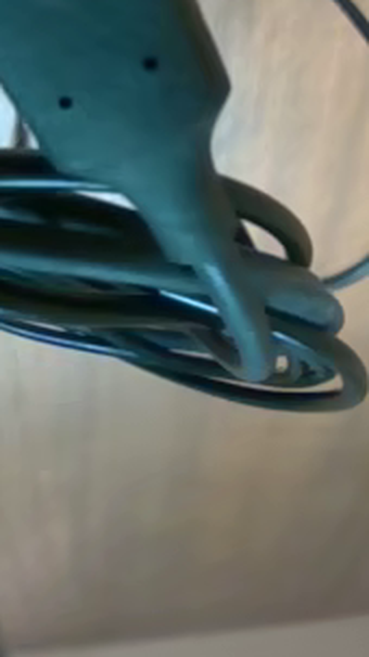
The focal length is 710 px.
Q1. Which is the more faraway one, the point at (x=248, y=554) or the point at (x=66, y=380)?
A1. The point at (x=248, y=554)

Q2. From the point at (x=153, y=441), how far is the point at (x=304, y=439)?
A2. 11.6 cm

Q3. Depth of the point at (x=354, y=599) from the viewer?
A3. 87.4 cm

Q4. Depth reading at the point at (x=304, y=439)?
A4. 55.7 cm

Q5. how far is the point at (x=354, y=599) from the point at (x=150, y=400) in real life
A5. 51.1 cm

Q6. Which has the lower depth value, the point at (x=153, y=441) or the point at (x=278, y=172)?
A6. The point at (x=278, y=172)

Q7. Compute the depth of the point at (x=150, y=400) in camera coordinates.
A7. 48.6 cm

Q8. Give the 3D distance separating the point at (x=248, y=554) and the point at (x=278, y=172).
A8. 48.1 cm

